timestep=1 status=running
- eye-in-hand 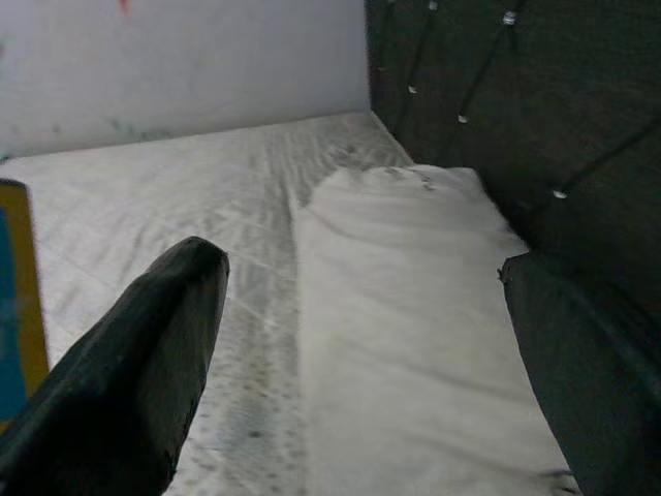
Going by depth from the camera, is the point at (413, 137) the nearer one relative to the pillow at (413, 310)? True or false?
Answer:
false
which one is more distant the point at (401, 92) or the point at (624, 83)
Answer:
point at (401, 92)
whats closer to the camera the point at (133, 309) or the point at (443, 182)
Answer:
point at (133, 309)
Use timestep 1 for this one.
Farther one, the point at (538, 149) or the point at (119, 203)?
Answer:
point at (119, 203)
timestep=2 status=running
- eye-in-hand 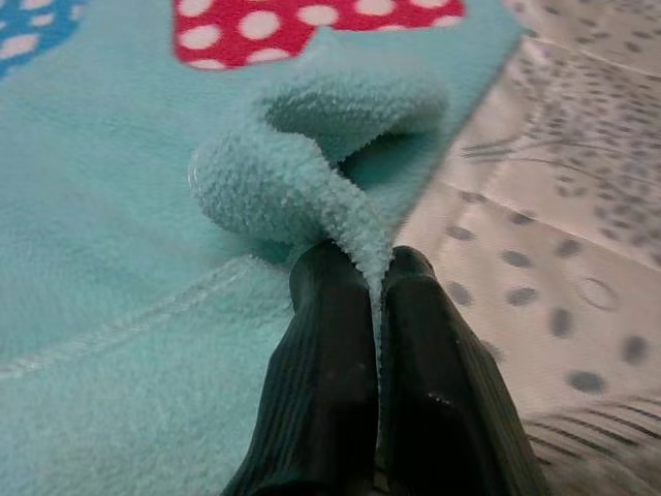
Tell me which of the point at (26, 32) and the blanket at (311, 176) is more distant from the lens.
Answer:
point at (26, 32)
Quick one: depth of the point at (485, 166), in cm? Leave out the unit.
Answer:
12.8
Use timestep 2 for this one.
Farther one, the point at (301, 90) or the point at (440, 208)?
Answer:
point at (440, 208)
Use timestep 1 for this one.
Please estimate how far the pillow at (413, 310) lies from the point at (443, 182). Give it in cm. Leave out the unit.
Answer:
27.5
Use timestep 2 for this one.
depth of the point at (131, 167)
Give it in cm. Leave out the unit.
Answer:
11.8
